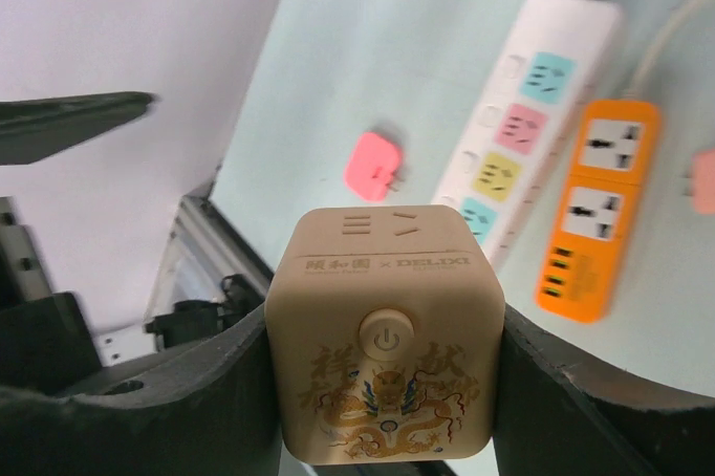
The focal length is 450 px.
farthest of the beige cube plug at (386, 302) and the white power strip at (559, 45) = the white power strip
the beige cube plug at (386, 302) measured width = 2 inches
